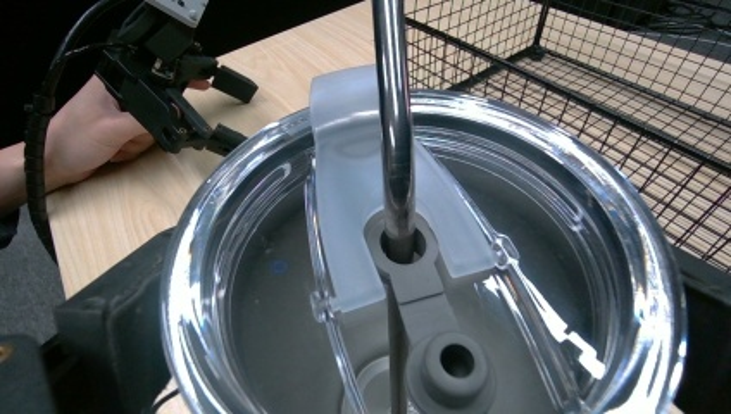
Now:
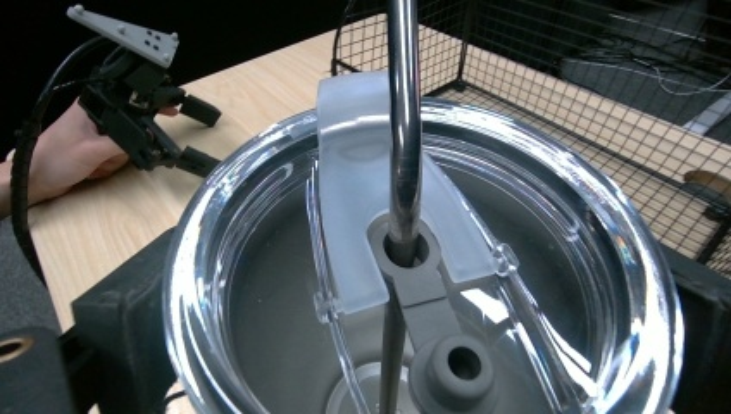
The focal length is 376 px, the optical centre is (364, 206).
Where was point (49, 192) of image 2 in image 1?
[69, 176]
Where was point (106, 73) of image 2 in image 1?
[123, 36]
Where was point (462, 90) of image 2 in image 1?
[540, 58]
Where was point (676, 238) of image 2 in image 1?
out of view
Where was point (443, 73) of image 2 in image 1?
[518, 38]
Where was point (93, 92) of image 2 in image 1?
[111, 59]
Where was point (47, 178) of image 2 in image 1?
[65, 161]
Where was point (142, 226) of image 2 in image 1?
[167, 216]
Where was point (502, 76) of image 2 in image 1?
[588, 40]
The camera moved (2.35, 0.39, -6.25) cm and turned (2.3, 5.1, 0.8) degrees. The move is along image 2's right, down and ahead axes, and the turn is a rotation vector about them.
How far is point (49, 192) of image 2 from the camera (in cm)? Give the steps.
In image 1: (69, 176)
Lens distortion: small
Without the rotation = (69, 176) rotated by (-2.3, -5.1, -0.8) degrees = (11, 194)
Disparity in x = 11 - 49 = -38 px
Pixels from centre = 11 - 364 = -353 px
Depth = (focal length × move right - pixels from centre × move ahead) / disparity = (376 × 2.35 - (-353) × (-6.25)) / (-38) = (883.6 - 2206.25) / (-38) = -1322.65 / (-38) = 34.8 cm
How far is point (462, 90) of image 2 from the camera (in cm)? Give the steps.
In image 1: (540, 58)
Lens distortion: small
Without the rotation = (540, 58) rotated by (-2.3, -5.1, -0.8) degrees = (497, 78)
Disparity in x = 497 - 462 = 35 px
Pixels from centre = 497 - 364 = 133 px
Depth = (focal length × move right - pixels from centre × move ahead) / disparity = (376 × 2.35 - 133 × (-6.25)) / 35 = (883.6 - (-831.25)) / 35 = 1714.85 / 35 = 49.0 cm
